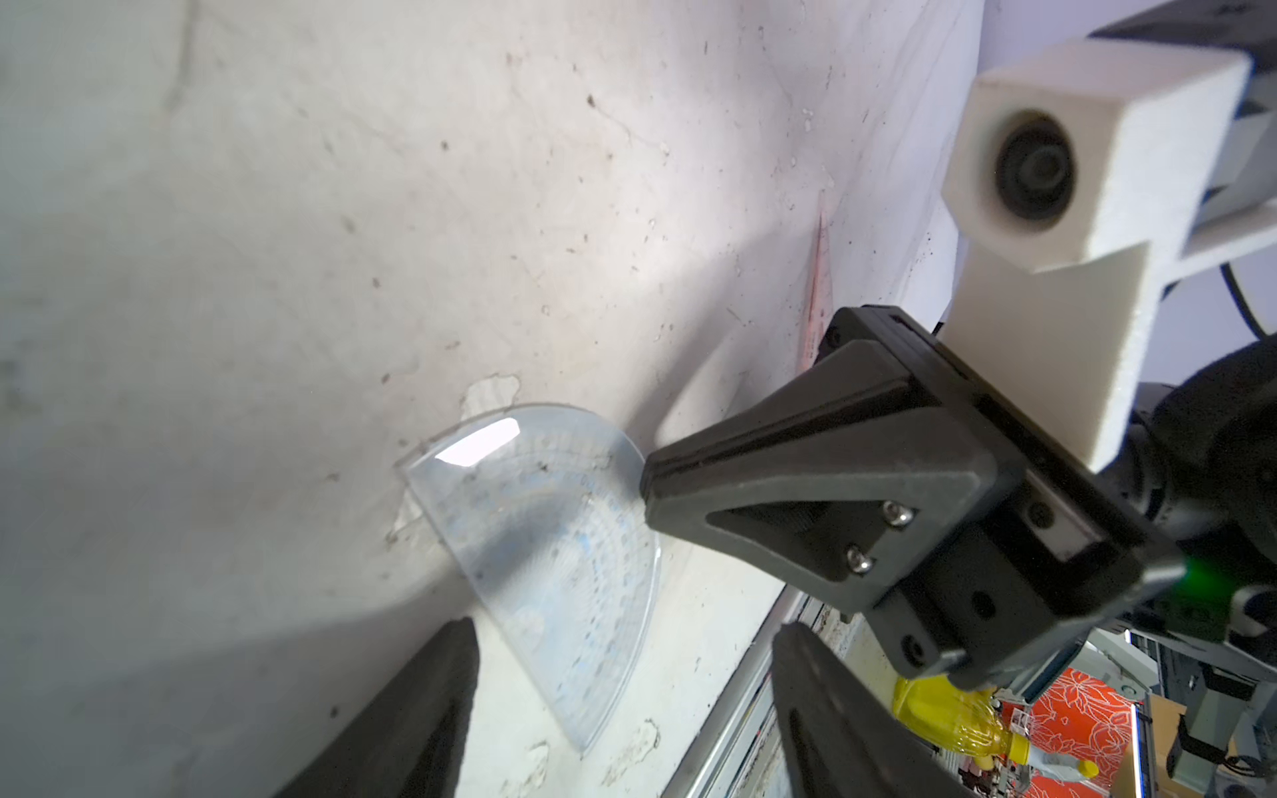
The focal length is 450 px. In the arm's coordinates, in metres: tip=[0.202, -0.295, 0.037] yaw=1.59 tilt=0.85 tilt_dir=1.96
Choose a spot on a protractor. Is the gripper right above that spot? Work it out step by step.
Protractor: at (546, 552)
Where the gripper would land: (554, 593)
Error right in the image ~ -0.003 m
Error up in the image ~ 0.011 m
Image right, in the arm's axes = (cos(yaw), sin(yaw)) = (cos(1.59), sin(1.59)) = (-0.019, 1.000)
Image up, in the arm's axes = (-sin(yaw), cos(yaw)) = (-1.000, -0.019)
Move = error right * image right + error up * image up = -0.003 * (-0.019, 1.000) + 0.011 * (-1.000, -0.019) = (-0.011, -0.003) m
New position = tip + move = (0.202, -0.295) + (-0.011, -0.003) = (0.191, -0.298) m
Distance to move = sqrt((-0.011)**2 + (-0.003)**2) = 0.011 m
Lined up (within 0.02 m)? 0.011 < 0.02, so yes
